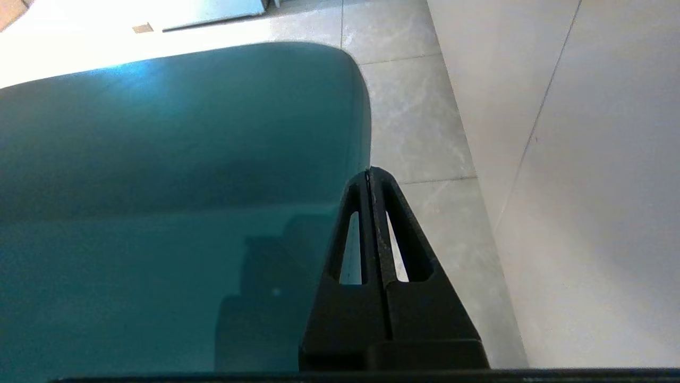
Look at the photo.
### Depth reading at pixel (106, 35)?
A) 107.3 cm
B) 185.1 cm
B) 185.1 cm

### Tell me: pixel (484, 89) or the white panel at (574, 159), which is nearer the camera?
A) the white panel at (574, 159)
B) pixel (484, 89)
A) the white panel at (574, 159)

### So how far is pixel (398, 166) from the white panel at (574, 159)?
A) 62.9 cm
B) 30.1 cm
A) 62.9 cm

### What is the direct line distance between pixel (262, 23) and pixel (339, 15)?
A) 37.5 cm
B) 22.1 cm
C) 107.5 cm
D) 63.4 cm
A) 37.5 cm

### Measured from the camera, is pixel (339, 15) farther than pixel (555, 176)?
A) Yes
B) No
A) Yes

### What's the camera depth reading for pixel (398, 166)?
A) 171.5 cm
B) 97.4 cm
B) 97.4 cm

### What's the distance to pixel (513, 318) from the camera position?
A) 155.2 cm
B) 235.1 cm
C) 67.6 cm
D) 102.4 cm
C) 67.6 cm

